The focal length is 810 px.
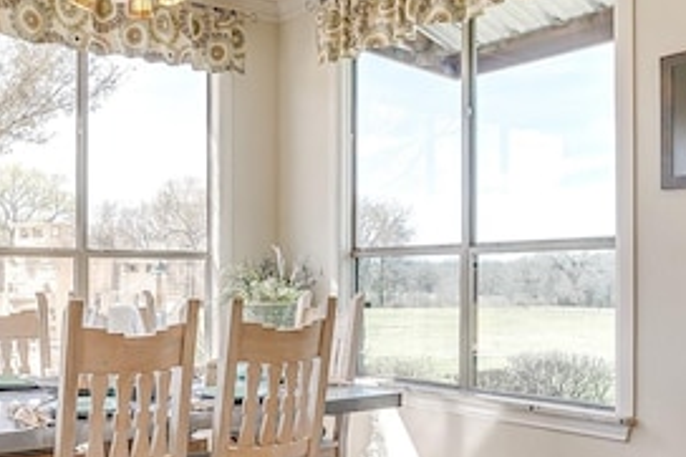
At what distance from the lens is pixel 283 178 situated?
5574 mm

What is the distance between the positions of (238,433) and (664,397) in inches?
71.8

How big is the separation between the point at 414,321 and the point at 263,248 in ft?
4.07

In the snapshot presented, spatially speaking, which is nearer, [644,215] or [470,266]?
[644,215]

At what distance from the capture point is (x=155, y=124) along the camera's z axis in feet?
16.8

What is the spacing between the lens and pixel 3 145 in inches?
174

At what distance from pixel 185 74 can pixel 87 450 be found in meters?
3.31

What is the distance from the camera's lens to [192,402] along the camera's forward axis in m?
2.92

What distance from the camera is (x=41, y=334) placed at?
3.77m

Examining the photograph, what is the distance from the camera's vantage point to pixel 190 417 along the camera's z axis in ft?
9.04

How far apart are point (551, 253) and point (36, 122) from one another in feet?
9.56

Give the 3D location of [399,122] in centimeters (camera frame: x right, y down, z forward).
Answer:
(32, -62, 496)

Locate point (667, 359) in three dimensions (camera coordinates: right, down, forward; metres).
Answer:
(1.33, 0.56, 3.55)

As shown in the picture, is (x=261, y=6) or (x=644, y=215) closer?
(x=644, y=215)

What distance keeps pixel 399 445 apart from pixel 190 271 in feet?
5.70

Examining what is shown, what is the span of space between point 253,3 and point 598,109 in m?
2.51

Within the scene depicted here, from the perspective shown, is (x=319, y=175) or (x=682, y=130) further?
(x=319, y=175)

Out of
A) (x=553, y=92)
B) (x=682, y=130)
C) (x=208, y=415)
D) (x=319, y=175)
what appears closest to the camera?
(x=208, y=415)

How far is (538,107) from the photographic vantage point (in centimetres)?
426

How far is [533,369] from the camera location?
4.17 meters

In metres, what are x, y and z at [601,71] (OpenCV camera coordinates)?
(1.17, -0.71, 4.00)

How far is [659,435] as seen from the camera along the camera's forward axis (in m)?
3.54

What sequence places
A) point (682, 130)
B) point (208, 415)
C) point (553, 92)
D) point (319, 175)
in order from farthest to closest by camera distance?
point (319, 175)
point (553, 92)
point (682, 130)
point (208, 415)
